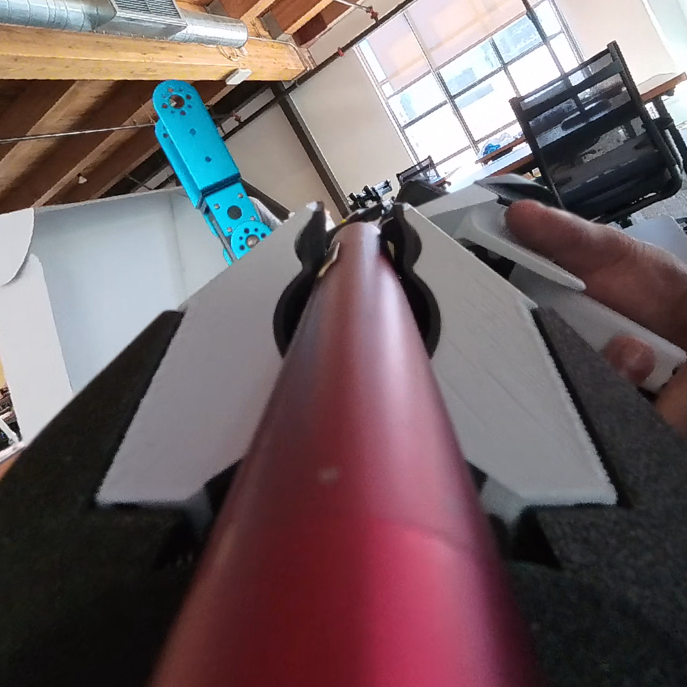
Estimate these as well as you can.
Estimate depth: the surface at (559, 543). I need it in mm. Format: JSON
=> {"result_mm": 63}
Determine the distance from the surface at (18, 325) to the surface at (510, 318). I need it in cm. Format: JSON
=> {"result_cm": 51.3}
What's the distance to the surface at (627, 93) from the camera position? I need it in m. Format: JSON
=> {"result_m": 1.777}
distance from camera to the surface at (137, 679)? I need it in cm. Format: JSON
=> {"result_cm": 5.2}
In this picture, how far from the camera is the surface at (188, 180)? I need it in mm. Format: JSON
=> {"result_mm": 287}
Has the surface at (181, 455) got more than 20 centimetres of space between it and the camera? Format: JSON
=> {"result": false}
